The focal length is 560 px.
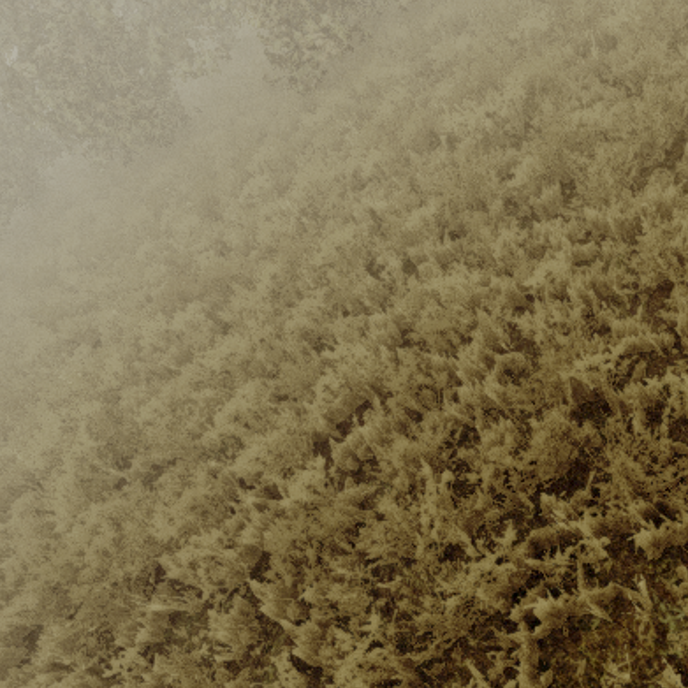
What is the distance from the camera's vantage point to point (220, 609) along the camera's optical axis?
5058 mm

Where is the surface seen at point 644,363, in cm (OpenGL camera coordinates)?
(219, -14, -383)

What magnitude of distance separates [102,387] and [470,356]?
532cm

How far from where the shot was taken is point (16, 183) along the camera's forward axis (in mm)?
14678

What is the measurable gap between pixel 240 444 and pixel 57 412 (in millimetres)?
3218

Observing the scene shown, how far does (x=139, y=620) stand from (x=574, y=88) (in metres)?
7.03

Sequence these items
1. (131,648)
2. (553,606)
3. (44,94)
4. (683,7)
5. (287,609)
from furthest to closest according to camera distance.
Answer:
(44,94), (683,7), (131,648), (287,609), (553,606)

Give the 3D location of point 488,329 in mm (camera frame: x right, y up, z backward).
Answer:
(1304, 121, -4896)

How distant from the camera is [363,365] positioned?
5384 millimetres

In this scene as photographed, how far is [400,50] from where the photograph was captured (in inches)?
379

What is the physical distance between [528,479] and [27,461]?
6224mm

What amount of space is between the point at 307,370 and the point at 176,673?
2837 millimetres

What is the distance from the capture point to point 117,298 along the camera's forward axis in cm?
1024

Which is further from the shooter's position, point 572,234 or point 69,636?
point 69,636

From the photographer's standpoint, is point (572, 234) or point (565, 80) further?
point (565, 80)

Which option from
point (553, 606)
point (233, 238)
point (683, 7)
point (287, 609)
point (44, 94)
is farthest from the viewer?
point (44, 94)

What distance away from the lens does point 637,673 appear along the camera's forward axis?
301 cm

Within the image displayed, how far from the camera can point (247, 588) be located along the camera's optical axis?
5.03 meters

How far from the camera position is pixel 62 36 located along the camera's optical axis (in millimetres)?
11585

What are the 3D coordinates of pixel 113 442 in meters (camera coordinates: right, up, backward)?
(-2.70, -1.19, -7.15)

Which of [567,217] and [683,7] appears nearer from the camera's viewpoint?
[567,217]

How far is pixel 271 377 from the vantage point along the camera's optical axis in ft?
21.9

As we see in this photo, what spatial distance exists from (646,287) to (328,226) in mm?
4098
